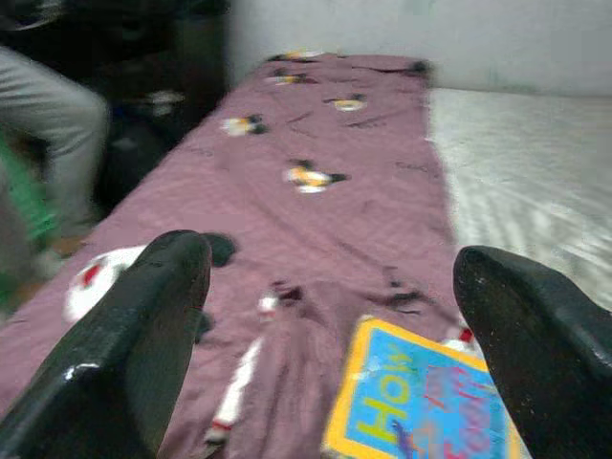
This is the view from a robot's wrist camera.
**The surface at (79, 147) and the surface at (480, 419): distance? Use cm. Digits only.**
112.5

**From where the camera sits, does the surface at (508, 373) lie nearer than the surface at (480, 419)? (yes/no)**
Yes.

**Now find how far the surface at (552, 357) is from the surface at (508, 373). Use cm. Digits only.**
1.6

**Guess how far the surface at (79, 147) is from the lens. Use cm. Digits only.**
106.5

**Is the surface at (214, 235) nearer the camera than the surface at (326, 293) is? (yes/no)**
No.

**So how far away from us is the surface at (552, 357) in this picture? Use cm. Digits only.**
6.4

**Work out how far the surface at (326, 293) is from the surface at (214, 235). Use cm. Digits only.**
26.3

